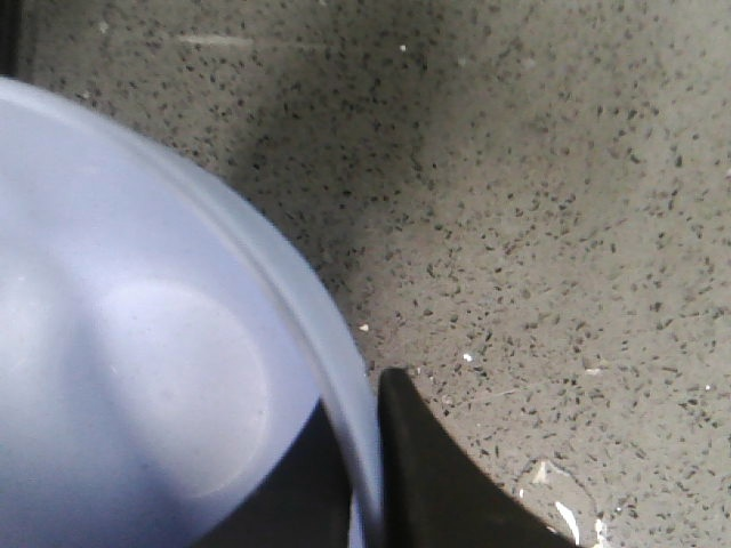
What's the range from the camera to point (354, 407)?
8.5 centimeters.
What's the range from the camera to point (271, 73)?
19.6 centimeters.
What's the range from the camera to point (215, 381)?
15.2 centimeters.
